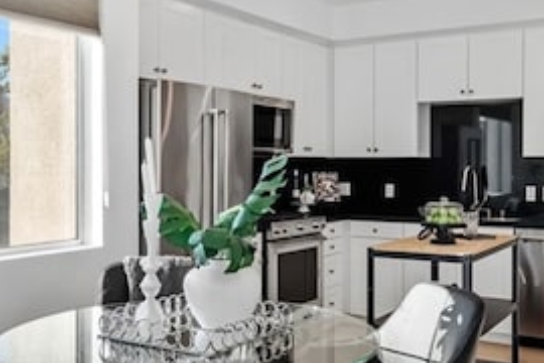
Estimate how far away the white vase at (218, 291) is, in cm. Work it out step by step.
Endpoints: (184, 295), (261, 295)
Physical span ≈ 23.4 cm
Apparent span = 261 - 184 = 77 px
Focal length ≈ 740 px
Depth = focal length × physical span / apparent span = 740 × 23.4 / 77 = 224.9 cm
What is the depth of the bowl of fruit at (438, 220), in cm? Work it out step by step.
Endpoints: (422, 220), (465, 220)
Physical span ≈ 25.2 cm
Apparent span = 465 - 422 = 43 px
Depth = focal length × physical span / apparent span = 740 × 25.2 / 43 = 433.7 cm
